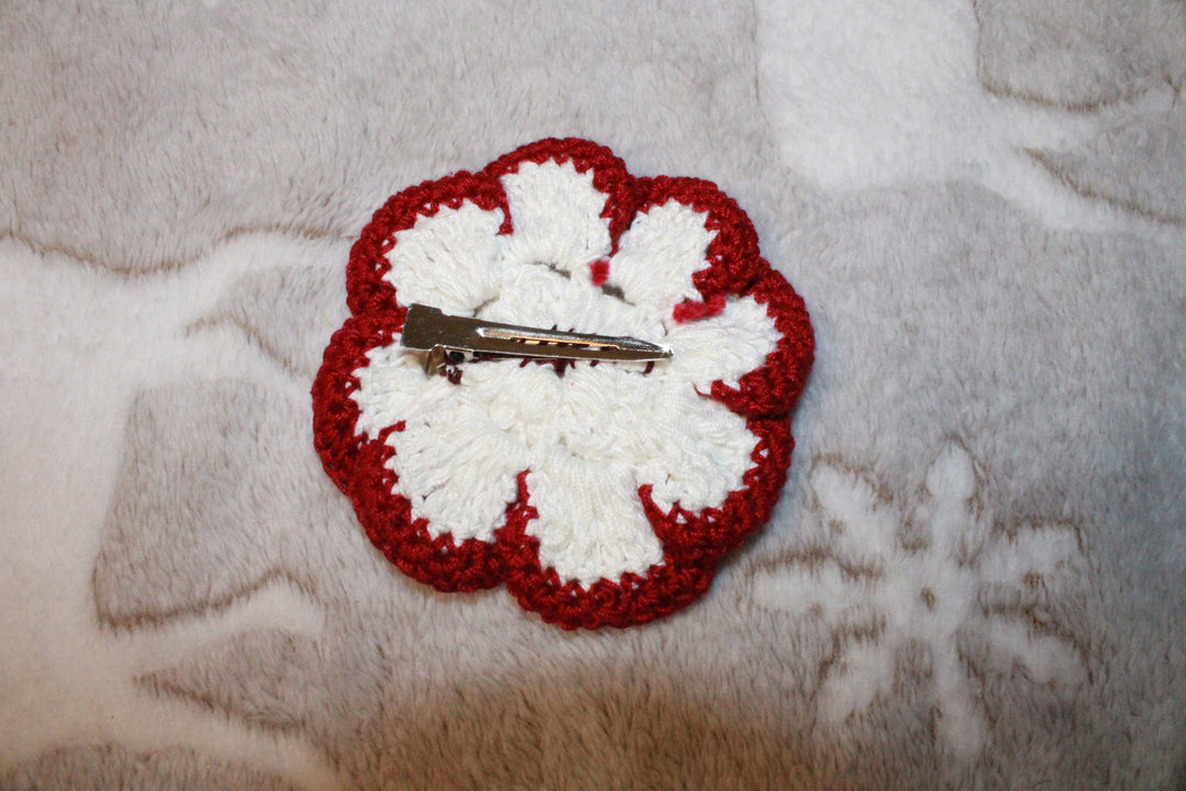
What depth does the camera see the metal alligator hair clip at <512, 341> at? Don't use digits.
seven inches
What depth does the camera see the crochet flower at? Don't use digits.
seven inches
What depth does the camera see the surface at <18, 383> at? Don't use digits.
eight inches
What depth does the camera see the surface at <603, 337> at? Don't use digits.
seven inches
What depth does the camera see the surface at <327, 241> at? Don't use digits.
eight inches
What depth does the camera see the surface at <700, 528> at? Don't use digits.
seven inches
